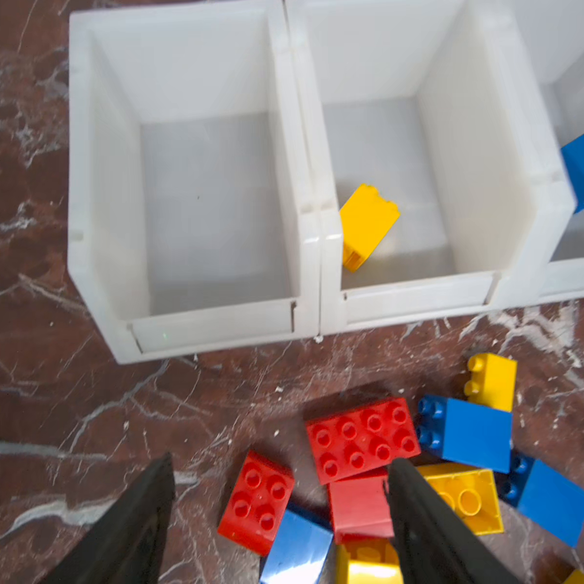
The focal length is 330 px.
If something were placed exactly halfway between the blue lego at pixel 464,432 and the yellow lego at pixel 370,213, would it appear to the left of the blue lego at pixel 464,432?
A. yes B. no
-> A. yes
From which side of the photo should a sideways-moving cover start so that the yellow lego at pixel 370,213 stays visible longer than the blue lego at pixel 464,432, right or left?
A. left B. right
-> B. right
